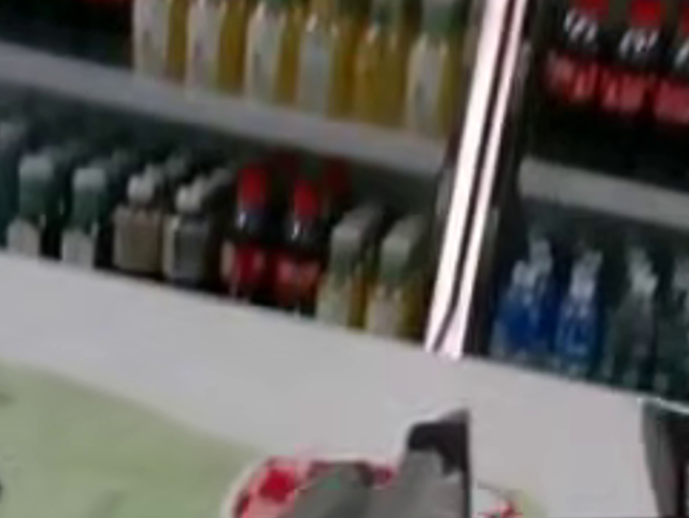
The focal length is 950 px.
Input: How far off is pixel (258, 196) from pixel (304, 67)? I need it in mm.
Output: ~191 millimetres
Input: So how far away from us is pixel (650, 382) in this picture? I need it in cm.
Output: ~127.9 centimetres
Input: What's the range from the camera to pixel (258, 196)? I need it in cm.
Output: ~137.2 centimetres
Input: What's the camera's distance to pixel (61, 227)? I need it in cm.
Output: ~147.3 centimetres
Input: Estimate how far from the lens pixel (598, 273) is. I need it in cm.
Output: ~134.6 centimetres
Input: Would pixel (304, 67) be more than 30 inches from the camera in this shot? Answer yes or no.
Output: yes
